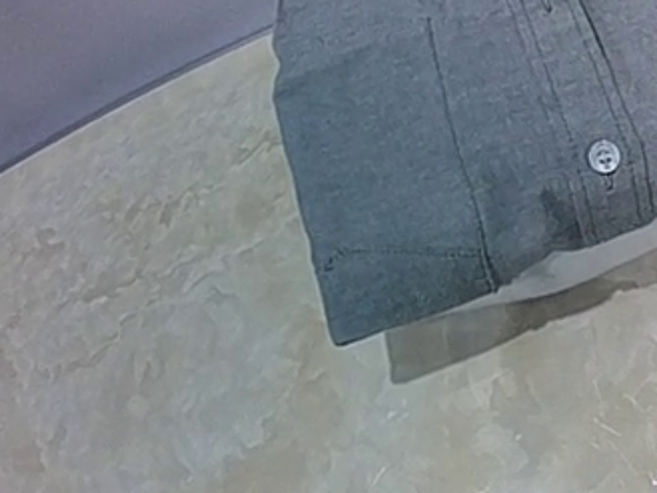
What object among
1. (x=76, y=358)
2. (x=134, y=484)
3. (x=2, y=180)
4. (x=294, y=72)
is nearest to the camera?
(x=294, y=72)

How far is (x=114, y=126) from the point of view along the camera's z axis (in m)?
0.535

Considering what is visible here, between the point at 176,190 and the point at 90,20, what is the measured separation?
0.595ft

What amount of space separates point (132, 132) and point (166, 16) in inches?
3.82

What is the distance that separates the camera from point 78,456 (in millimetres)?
373

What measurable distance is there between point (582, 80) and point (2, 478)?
40.7cm

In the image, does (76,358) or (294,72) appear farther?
(76,358)

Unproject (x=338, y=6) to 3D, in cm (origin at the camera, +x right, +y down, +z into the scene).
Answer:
(0.4, -12.0, 32.9)

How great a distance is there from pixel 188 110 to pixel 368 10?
22.0 centimetres

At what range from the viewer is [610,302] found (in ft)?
0.903

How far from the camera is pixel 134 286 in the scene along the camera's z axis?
0.423 meters

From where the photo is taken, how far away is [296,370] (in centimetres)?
33.4

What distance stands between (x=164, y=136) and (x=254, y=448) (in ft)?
0.861

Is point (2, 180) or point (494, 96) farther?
point (2, 180)

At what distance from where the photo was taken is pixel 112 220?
1.544 feet

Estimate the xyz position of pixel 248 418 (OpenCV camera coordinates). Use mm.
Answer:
(-40, 85, 332)

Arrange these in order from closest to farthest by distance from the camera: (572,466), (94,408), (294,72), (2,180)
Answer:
1. (572,466)
2. (294,72)
3. (94,408)
4. (2,180)

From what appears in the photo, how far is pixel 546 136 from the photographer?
0.241 metres

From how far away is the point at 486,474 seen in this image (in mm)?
264

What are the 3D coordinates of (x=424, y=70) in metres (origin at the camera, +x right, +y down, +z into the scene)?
(0.039, -0.073, 0.276)

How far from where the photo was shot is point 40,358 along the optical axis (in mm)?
434

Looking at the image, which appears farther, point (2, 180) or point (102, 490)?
point (2, 180)

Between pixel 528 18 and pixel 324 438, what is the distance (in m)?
0.207
